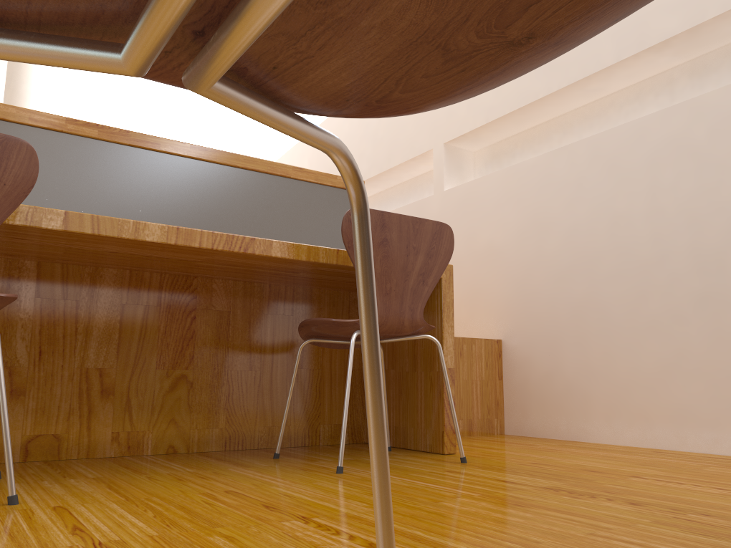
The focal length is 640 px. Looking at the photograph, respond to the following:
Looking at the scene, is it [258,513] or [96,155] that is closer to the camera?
[258,513]

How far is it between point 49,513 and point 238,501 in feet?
1.04

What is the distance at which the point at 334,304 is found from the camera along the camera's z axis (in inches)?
92.7

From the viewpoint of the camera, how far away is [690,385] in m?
2.13

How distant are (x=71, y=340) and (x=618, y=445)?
1.88m

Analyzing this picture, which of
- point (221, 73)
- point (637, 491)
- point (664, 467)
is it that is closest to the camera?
point (221, 73)

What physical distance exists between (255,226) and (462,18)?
2.07 metres

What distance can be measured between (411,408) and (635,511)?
1.07 metres

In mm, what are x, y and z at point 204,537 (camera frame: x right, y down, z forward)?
(-230, 377, 908)

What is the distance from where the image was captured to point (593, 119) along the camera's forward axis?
2.83 m

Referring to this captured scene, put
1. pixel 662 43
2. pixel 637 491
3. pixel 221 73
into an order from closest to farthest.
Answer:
pixel 221 73 < pixel 637 491 < pixel 662 43

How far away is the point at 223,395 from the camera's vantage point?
6.80 ft

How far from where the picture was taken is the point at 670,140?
7.46ft

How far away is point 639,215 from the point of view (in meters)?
2.35

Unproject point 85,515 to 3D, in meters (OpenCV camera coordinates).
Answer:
(-0.46, 0.40, 1.05)

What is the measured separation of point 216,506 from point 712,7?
7.36 feet

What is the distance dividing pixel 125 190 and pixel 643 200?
1.82m

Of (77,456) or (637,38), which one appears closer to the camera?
(77,456)

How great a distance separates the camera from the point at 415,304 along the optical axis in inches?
71.0

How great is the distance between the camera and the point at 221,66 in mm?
242

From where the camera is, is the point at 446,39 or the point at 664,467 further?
the point at 664,467

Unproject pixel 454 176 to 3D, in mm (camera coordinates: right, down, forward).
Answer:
(469, -516, 3365)

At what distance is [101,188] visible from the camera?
6.54ft
